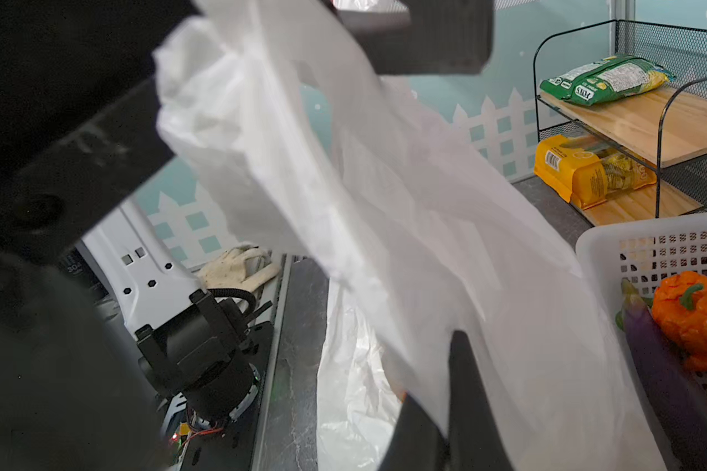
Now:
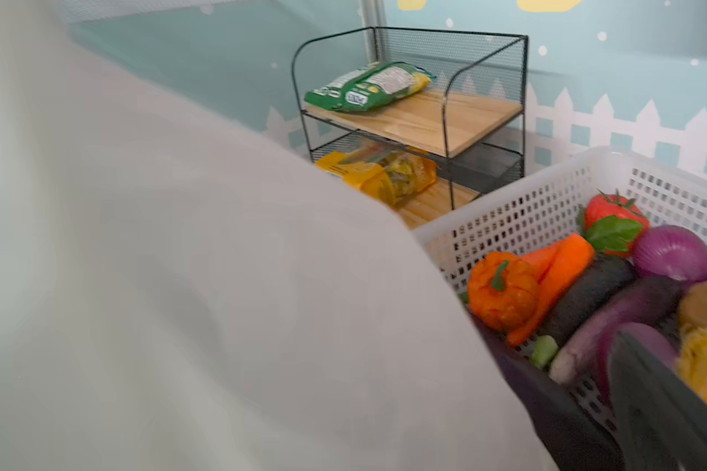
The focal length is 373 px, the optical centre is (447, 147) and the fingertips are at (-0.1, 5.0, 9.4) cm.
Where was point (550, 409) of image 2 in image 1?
out of view
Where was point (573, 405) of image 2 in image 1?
out of view
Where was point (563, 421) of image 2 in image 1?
out of view
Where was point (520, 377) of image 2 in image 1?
[685, 399]
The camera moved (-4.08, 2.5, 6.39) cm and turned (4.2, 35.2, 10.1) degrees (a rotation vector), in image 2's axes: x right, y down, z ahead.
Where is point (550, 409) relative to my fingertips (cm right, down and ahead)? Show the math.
In image 1: out of view, so can't triangulate
Depth by eye: about 28.1 cm
Right of the camera: about 7.7 cm
Down from the camera: about 18.5 cm
From the fingertips = (right, down, depth) - fingertips = (7.7, 18.5, 28.1) - (-0.1, 5.0, 9.4) = (7.8, 13.5, 18.7) cm
Between the fingers? no
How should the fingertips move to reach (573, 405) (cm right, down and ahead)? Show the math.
In image 1: out of view, so can't triangulate
Depth by eye: about 28.1 cm
Right of the camera: about 9.5 cm
Down from the camera: about 18.3 cm
From the fingertips = (right, down, depth) - fingertips = (9.5, 18.3, 28.1) - (-0.1, 5.0, 9.4) = (9.6, 13.3, 18.7) cm
Between the fingers? no
